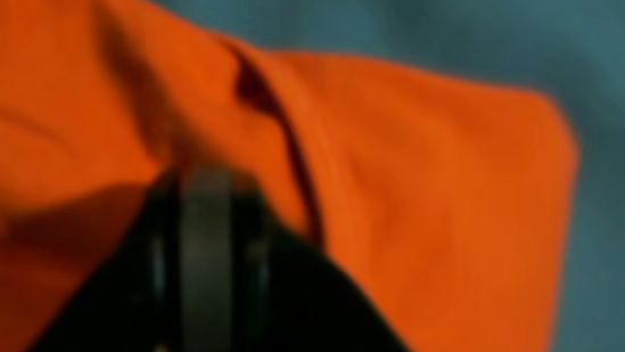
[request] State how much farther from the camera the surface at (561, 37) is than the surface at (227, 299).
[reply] About 9.7 cm.
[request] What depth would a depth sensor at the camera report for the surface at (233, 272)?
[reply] About 9.1 cm.
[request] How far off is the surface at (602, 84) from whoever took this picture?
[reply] About 18.5 cm.
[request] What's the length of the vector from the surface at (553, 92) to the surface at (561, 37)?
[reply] About 1.6 cm.
